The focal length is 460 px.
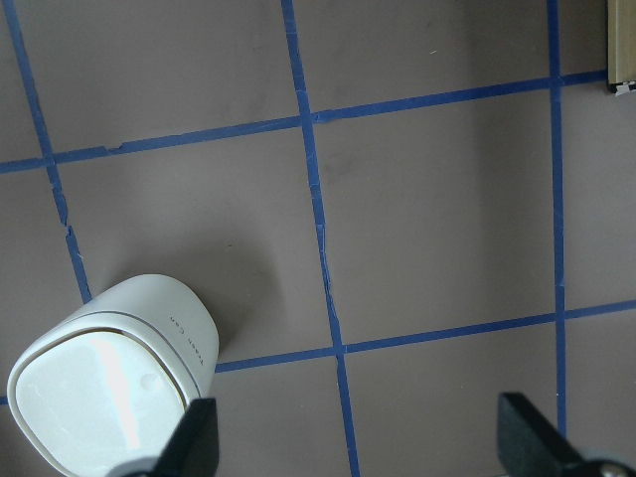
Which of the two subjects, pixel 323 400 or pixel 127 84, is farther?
pixel 323 400

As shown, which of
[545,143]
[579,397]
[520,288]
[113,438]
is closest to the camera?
[113,438]

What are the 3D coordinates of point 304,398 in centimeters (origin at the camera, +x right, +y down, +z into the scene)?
(-2.1, 17.6, 49.4)

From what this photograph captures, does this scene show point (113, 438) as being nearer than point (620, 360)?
Yes

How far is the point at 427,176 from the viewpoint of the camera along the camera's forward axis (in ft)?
1.45

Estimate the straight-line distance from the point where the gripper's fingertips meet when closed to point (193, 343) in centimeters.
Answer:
25.2

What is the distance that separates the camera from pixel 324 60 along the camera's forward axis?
0.41 meters

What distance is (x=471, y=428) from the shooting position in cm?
51.2

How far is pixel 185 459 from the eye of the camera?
0.11 m

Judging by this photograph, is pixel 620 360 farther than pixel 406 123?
Yes

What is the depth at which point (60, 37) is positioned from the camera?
0.40 m

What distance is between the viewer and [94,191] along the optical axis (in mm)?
432

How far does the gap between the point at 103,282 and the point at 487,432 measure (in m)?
0.44

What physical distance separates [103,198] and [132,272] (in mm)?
77

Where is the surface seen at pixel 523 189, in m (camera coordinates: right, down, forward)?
(0.195, -0.045, 0.449)

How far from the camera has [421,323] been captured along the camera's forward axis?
0.48m

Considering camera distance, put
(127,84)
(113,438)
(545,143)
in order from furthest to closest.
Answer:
(545,143) → (127,84) → (113,438)

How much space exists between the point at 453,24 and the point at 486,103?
0.253ft

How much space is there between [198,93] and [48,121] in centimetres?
13.9

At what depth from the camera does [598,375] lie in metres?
0.50

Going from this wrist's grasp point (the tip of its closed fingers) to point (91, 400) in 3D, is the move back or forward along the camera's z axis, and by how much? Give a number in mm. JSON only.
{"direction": "forward", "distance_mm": 176}

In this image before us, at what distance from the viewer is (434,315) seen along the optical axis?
477 millimetres

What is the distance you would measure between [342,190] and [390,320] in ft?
0.48

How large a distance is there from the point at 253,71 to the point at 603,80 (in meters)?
0.33

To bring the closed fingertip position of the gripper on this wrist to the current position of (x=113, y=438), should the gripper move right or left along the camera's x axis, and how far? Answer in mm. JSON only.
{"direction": "left", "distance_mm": 169}

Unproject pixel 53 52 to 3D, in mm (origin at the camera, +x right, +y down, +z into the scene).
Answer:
(-238, -161, 402)

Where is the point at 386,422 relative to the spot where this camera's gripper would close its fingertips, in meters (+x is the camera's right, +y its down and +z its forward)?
(0.058, 0.146, 0.346)
